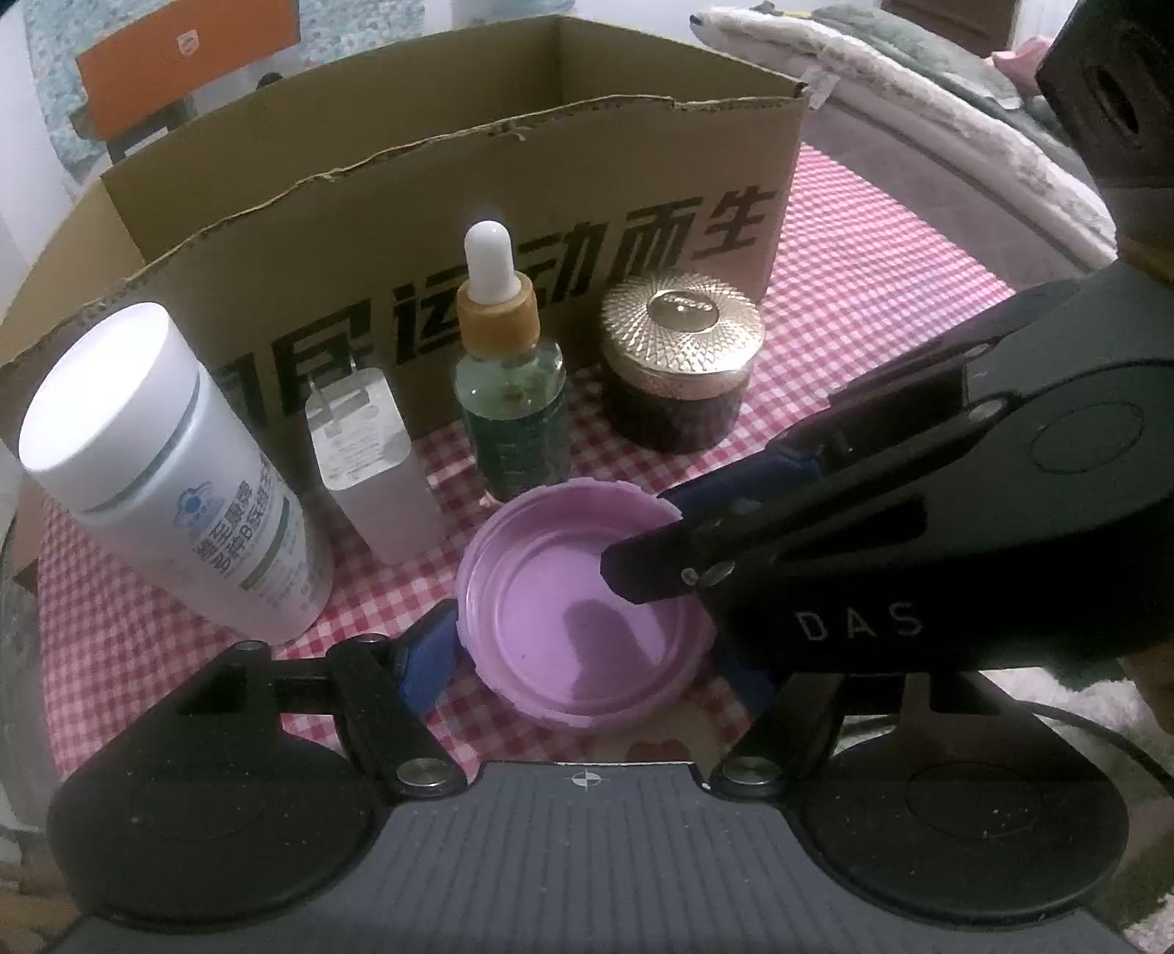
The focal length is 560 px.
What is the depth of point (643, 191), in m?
0.16
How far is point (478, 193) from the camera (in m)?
0.14
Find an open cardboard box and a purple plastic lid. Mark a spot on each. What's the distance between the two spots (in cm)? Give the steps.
Open cardboard box: pixel (470, 199), depth ~ 13.7 cm
Purple plastic lid: pixel (581, 610), depth ~ 15.4 cm
Offset across the image ~ 11.9 cm
Depth offset = 15.4 - 13.7 = 1.7 cm
Total distance = sqrt(offset across the image**2 + depth offset**2) = sqrt(11.9**2 + 1.7**2) = 12.0 cm
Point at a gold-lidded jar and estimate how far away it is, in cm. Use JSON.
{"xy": [682, 358], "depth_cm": 16.7}
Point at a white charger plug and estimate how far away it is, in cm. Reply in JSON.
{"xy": [366, 462], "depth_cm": 14.3}
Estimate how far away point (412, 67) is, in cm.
25.1
